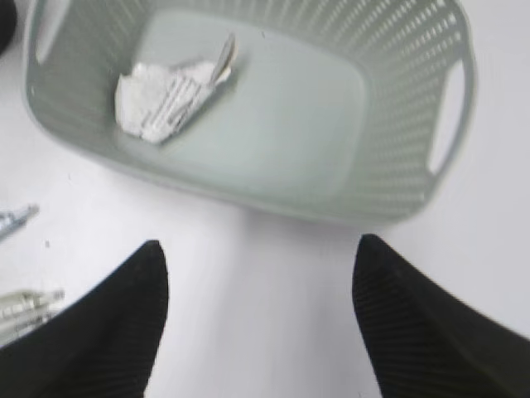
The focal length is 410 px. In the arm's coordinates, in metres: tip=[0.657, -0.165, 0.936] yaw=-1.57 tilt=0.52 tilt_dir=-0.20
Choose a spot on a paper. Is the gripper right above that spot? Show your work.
Paper: pixel (169, 92)
Spot straight below the gripper: (233, 240)
Gap right in the image ≈ -0.042 m
Gap up in the image ≈ 0.098 m
Image right, in the arm's axes = (cos(yaw), sin(yaw)) = (cos(-1.57), sin(-1.57)) = (0.001, -1.000)
Image up, in the arm's axes = (-sin(yaw), cos(yaw)) = (1.000, 0.001)
Move = gap right * image right + gap up * image up = -0.042 * (0.001, -1.000) + 0.098 * (1.000, 0.001) = (0.098, 0.042) m
Target = tip + move = (0.657, -0.165) + (0.098, 0.042) = (0.755, -0.123) m
Length of the move = sqrt(0.098^2 + 0.042^2) = 0.107 m
Lined up (within 0.02 m)? 0.107 >= 0.02, so no
